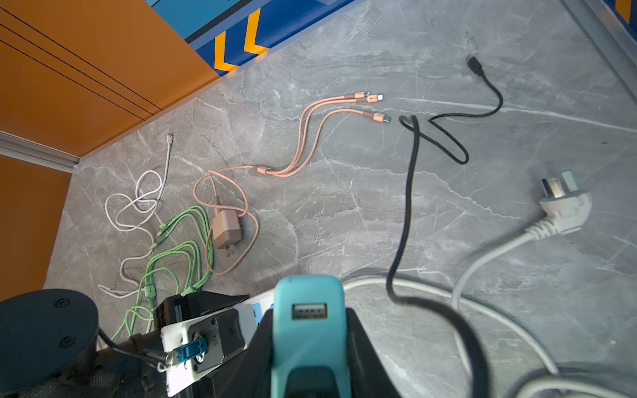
- Give the depth of the teal adapter at (307, 344) relative to the camera. Measure in cm. Leave out the unit.
= 7.4
- Give the depth of point (109, 185) relative to the camera. Measure in cm. Leave out the unit.
= 56.6
- Give the depth of the pink-brown adapter at (225, 229) relative to the camera. Measure in cm. Leave out the unit.
= 32.9
- Give the depth of point (567, 161) relative to the camera. Measure in cm. Leave out the unit.
= 22.0
- Give the depth of point (152, 149) relative to the camera. Measure in cm. Leave out the unit.
= 52.9
- Give the depth of point (415, 327) relative to the camera. Measure in cm. Leave out the unit.
= 23.5
- Which one is closer up, point (367, 361) or point (509, 122)?
= point (367, 361)
